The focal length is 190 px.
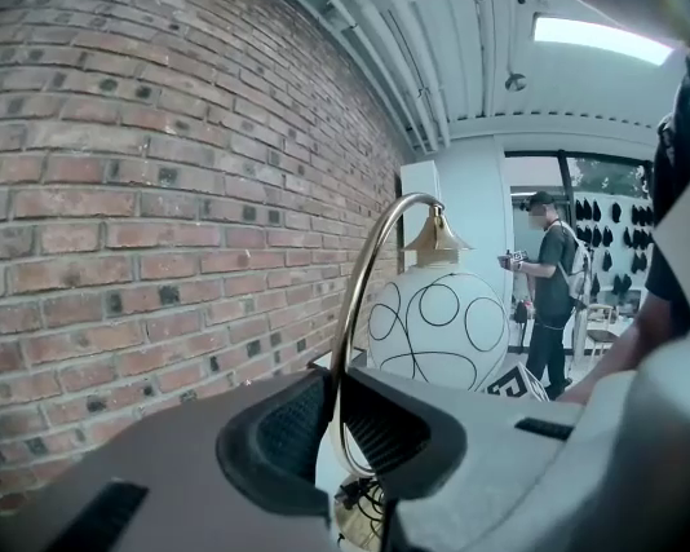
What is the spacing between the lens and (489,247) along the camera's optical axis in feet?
6.64

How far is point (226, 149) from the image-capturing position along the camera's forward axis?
36.4cm

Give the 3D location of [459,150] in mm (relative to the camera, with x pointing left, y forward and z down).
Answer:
(-1446, 2019, -1553)

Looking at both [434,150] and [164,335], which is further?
[434,150]

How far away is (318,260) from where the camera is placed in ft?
2.25

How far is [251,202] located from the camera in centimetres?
44.2

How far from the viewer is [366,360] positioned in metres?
0.70

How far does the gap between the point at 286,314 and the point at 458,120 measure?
9.537ft

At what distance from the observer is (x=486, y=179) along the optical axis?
6.346 feet

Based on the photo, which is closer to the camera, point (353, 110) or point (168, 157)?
point (168, 157)

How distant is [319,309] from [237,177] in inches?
19.77

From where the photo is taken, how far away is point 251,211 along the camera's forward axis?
1.454 feet

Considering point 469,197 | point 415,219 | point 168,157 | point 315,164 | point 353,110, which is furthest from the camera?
point 469,197

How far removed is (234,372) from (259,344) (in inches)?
3.87

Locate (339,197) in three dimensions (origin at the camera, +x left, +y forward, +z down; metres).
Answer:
(0.022, 0.784, -0.332)

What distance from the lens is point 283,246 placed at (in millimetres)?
544

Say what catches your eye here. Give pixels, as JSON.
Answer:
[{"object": "shade", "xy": [438, 329]}, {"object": "person", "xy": [556, 288]}]

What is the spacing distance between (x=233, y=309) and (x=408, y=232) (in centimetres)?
131.7
